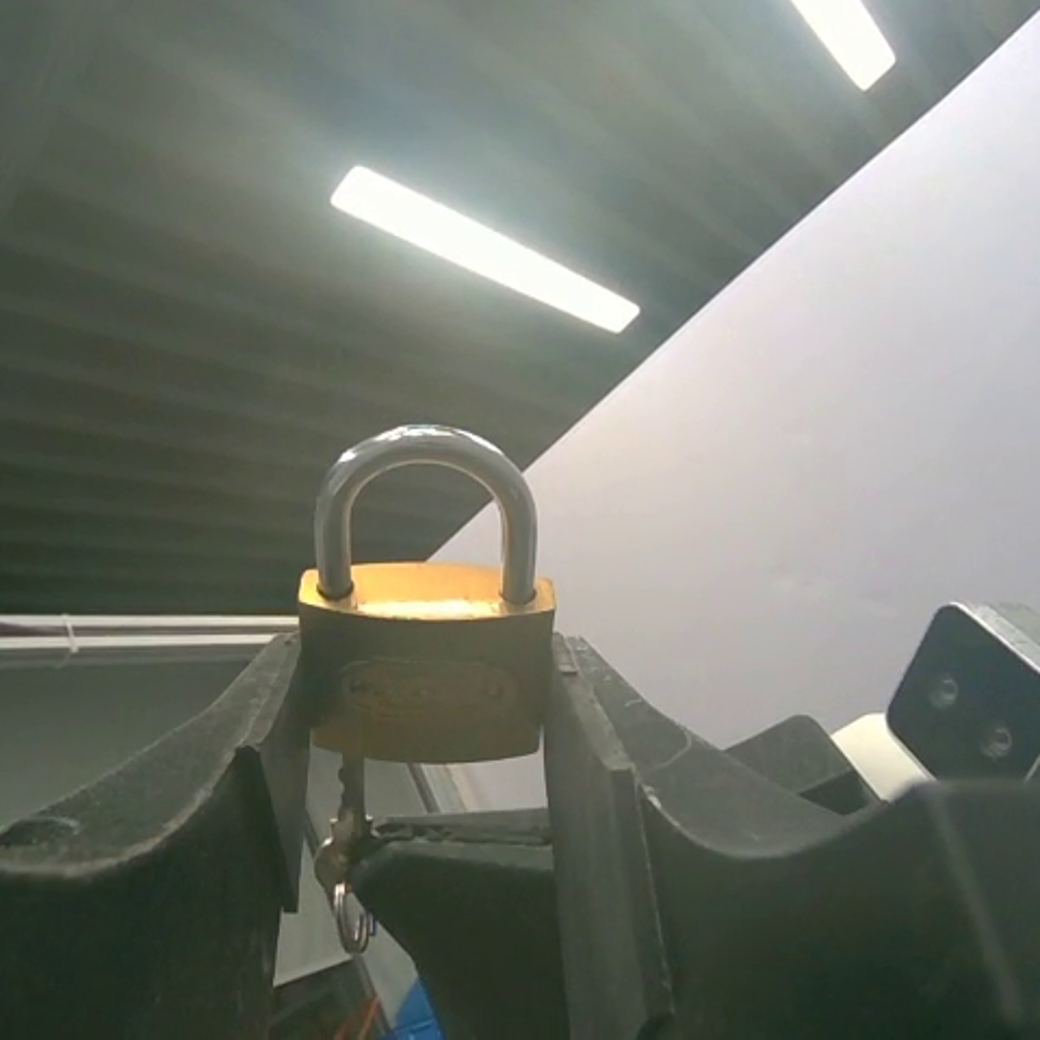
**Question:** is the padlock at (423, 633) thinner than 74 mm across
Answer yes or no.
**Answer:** Yes.

